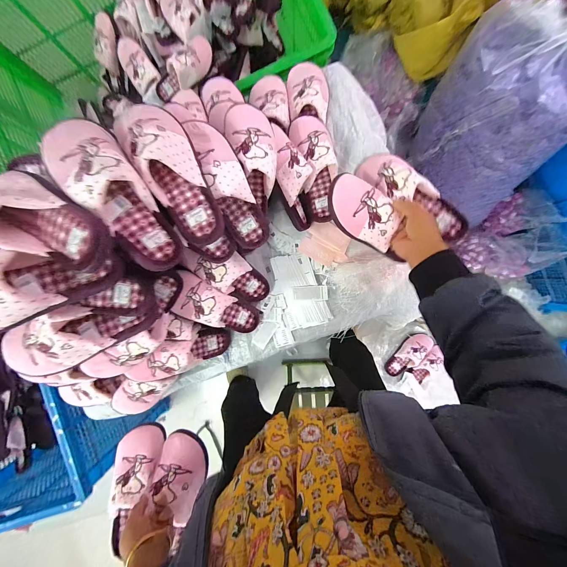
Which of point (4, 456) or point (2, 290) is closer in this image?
point (2, 290)

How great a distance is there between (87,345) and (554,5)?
3.955ft

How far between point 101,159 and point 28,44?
1116mm

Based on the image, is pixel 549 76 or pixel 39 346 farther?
pixel 549 76

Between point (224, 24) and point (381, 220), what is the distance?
890 mm

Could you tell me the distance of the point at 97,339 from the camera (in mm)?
435

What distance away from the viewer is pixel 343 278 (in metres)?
0.663

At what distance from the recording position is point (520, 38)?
2.103 ft

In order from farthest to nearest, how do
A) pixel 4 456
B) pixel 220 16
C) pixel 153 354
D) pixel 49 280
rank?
pixel 4 456 > pixel 220 16 > pixel 153 354 > pixel 49 280

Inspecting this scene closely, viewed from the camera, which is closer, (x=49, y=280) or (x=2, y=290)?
(x=2, y=290)

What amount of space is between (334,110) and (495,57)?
444 mm

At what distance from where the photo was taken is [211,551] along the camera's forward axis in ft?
0.644

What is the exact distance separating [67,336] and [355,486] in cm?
44.9

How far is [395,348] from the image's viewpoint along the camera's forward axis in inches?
45.54

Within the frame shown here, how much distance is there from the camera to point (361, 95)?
2.213 ft

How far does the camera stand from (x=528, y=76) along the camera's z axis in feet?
2.149

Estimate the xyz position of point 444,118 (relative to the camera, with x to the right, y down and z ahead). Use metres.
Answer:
(0.514, -0.527, 0.829)

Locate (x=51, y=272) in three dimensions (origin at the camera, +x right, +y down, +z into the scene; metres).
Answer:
(-0.339, -0.016, 0.378)

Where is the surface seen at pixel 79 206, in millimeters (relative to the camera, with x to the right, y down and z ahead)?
(-275, -105, 350)

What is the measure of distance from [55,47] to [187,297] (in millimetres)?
1175

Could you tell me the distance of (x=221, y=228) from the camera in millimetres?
449

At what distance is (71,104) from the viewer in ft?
3.724

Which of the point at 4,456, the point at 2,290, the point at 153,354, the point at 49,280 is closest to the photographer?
the point at 2,290
